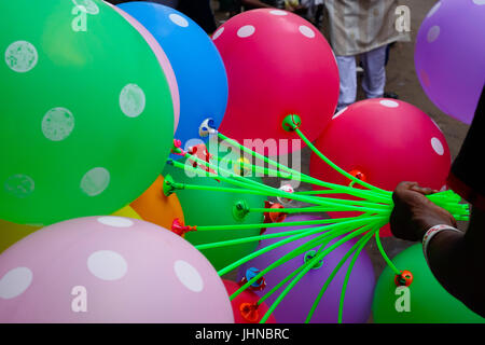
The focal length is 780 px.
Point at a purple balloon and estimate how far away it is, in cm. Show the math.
Pixel: (316, 281)
Opposite edges: (254, 258), (371, 302)
Span in pixels = √((371 - 254)² + (302 - 258)²) = 125 px
True span ≈ 23.9 cm
Distance = focal length × true span / span in pixels = 780 × 23.9 / 125 = 149.1 cm
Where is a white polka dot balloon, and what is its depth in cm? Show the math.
Pixel: (383, 147)
Opposite edges: (315, 143), (448, 150)
Span in pixels = √((448 - 315)² + (150 - 143)²) = 133 px
True span ≈ 25.9 cm
Distance = focal length × true span / span in pixels = 780 × 25.9 / 133 = 151.9 cm
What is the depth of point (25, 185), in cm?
112.6
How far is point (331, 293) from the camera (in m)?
1.497
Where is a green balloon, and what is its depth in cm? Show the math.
Pixel: (217, 216)
Opposite edges: (169, 165), (248, 253)
Span in pixels = √((248 - 169)² + (253 - 165)²) = 118 px
True span ≈ 22.7 cm
Distance = focal length × true span / span in pixels = 780 × 22.7 / 118 = 150.1 cm
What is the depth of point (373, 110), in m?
1.561
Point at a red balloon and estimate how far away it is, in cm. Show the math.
Pixel: (276, 76)
Opposite edges: (260, 9), (293, 150)
Span in pixels = √((293 - 260)² + (150 - 9)²) = 145 px
True span ≈ 27.6 cm
Distance = focal length × true span / span in pixels = 780 × 27.6 / 145 = 148.5 cm
